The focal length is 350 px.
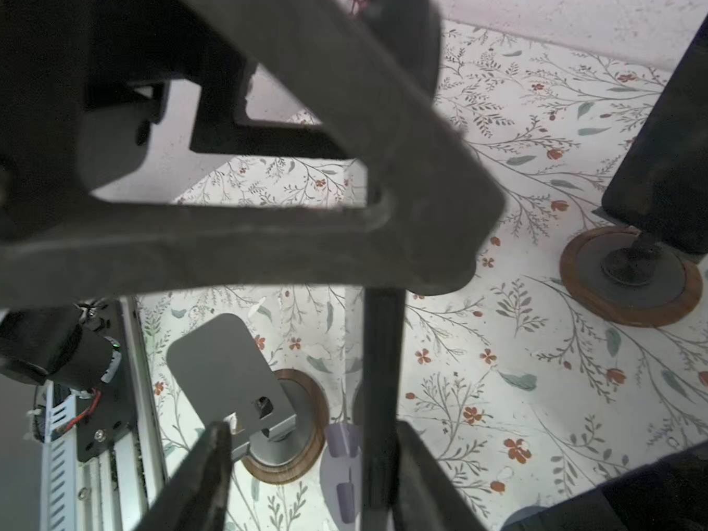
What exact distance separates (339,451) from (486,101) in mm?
468

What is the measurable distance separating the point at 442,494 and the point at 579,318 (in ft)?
1.021

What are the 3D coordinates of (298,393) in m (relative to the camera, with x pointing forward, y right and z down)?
(0.344, -0.057, 0.116)

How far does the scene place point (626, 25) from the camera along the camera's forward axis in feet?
1.607

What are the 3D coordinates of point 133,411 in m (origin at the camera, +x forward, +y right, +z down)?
(0.373, -0.249, 0.153)

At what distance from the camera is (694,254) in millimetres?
271

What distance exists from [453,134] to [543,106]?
522mm

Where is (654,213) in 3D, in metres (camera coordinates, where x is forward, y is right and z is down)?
(0.279, 0.212, -0.037)

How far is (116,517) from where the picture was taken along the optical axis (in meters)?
0.327

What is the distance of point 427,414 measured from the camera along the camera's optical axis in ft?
1.041

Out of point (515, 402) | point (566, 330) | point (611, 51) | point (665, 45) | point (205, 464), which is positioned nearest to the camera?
point (205, 464)

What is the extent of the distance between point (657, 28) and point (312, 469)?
627 millimetres

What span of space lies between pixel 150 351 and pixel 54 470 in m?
0.147

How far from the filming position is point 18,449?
15.36 inches

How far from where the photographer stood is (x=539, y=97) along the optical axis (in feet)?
1.591

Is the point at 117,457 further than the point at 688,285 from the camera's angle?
Yes

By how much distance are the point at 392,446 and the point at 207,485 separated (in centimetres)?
4.0

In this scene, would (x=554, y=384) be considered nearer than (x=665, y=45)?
Yes

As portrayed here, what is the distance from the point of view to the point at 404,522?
85 millimetres

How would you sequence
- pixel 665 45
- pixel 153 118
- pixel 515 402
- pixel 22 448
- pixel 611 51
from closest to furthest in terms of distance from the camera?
pixel 153 118, pixel 515 402, pixel 22 448, pixel 665 45, pixel 611 51

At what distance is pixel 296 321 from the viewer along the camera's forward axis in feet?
1.297

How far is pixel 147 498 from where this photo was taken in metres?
0.331

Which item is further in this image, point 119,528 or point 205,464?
point 119,528
